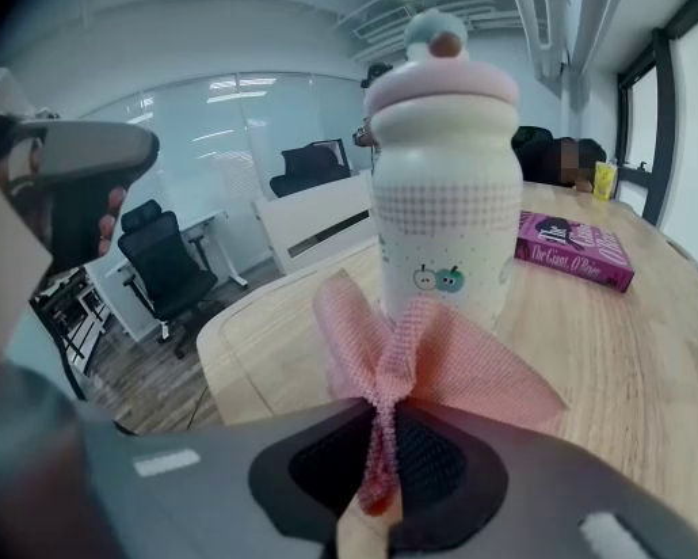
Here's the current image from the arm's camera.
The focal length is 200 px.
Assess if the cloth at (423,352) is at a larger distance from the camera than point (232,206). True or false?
False.
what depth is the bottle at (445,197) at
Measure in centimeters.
I'd estimate 6.7 cm.
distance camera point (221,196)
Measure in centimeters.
The depth is 219.8 cm.
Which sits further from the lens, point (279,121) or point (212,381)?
Point (279,121) is further away.
